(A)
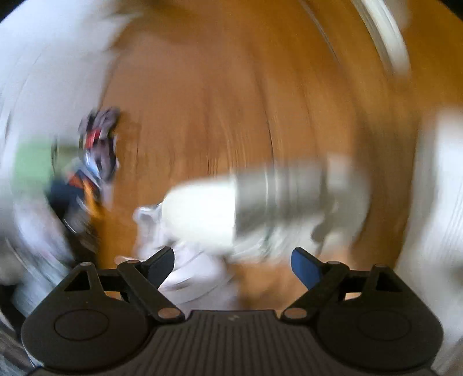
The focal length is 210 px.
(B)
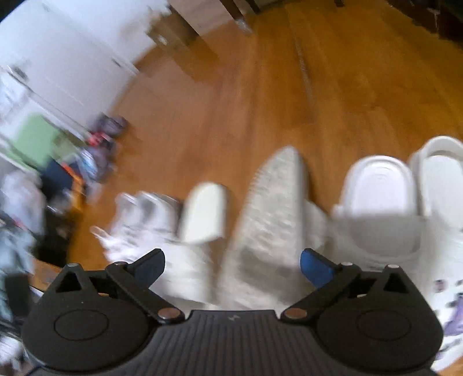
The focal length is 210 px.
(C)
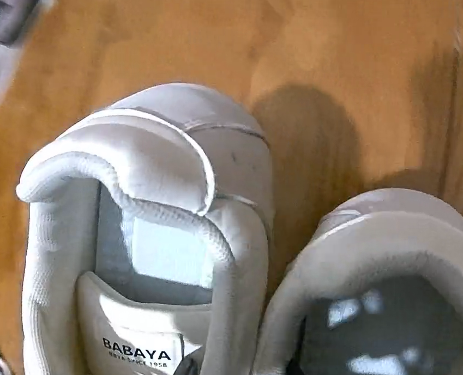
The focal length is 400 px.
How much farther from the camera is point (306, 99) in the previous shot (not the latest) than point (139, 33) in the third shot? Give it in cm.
9.6 centimetres
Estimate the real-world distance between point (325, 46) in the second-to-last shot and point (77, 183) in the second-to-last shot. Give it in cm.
121.3 centimetres
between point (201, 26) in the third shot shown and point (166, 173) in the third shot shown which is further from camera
point (201, 26) in the third shot shown
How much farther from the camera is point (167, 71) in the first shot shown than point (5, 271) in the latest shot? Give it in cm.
15.4 centimetres
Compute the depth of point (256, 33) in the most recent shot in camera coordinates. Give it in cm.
22.4 centimetres
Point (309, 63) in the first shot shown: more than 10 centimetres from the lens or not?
yes
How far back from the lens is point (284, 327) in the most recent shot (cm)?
11.1 centimetres
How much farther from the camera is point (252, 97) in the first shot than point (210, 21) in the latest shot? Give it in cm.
8.8 centimetres
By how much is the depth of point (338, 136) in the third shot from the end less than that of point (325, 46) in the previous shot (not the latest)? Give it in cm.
18.8 centimetres
